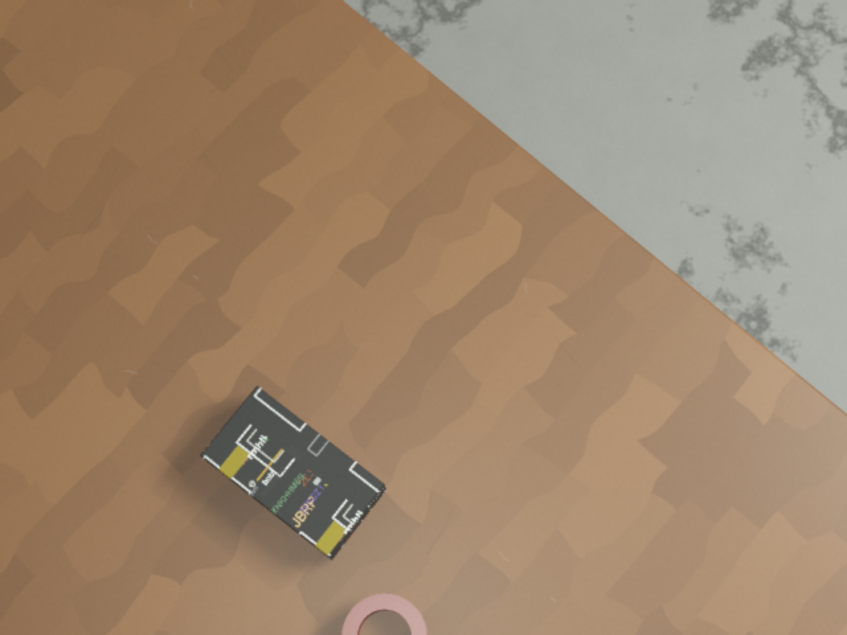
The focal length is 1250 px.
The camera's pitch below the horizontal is 75°.
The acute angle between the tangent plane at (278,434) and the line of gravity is 90°.
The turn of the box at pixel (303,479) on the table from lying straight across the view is 38°.
